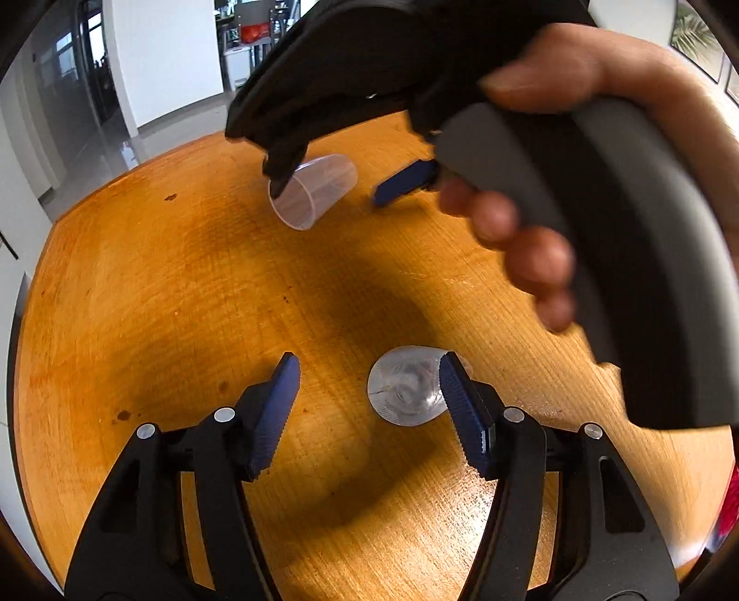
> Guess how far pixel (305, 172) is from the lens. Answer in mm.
About 176 millimetres
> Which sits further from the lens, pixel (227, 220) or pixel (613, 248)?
Pixel (227, 220)
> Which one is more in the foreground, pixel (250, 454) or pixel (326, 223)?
Pixel (250, 454)
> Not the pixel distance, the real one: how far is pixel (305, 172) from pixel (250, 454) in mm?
About 169 millimetres
